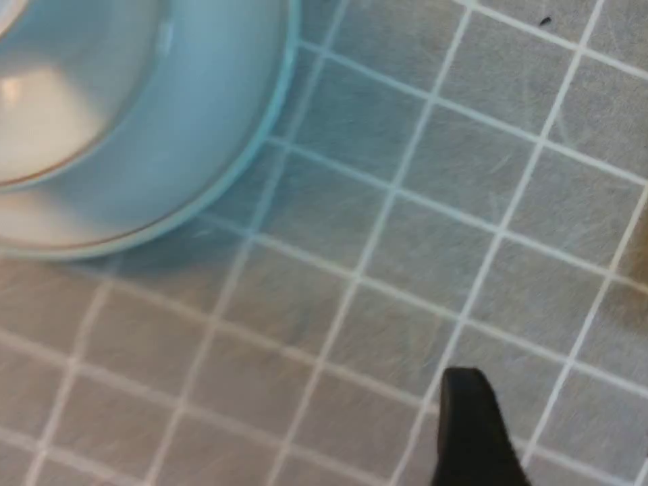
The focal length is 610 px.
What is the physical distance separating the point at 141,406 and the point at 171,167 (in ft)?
0.342

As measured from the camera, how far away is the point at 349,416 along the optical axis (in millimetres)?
263

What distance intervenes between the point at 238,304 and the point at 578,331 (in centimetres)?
14.4

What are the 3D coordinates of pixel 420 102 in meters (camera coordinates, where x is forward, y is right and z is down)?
(0.252, 0.040, -0.058)

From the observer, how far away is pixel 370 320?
259mm

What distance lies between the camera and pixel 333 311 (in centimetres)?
25.9

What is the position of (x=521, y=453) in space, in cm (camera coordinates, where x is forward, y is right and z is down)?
(26.0, 8.5, 9.1)

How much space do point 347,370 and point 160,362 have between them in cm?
8.0

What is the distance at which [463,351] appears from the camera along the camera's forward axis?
0.258 m

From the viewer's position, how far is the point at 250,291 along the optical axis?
0.855 feet

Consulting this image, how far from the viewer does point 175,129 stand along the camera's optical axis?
9.73 inches

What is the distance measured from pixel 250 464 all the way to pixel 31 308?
11.4 centimetres

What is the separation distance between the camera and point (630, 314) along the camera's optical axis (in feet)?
0.830

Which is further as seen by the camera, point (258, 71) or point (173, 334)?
point (173, 334)

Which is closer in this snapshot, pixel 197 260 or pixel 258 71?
pixel 258 71

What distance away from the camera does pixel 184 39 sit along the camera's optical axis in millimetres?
245

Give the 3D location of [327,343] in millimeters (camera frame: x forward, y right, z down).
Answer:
(261, 1, 43)

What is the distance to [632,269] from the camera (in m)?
0.252

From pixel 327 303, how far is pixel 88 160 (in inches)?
4.43

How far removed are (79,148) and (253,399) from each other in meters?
0.126
